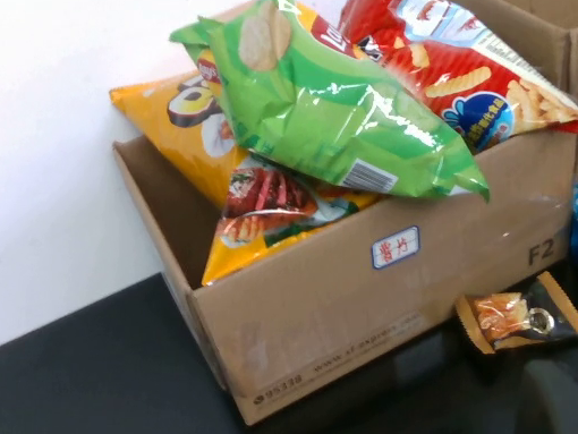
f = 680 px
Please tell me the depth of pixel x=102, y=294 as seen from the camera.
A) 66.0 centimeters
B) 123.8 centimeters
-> A)
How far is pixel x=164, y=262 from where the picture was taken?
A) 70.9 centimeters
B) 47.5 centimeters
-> B)
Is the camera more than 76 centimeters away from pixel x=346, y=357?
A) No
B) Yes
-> A)
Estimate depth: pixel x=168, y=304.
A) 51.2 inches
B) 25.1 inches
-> B)
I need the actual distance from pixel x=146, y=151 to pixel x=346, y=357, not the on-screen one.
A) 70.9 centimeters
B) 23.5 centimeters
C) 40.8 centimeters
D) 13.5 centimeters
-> B)
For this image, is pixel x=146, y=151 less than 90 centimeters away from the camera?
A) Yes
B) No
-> A)
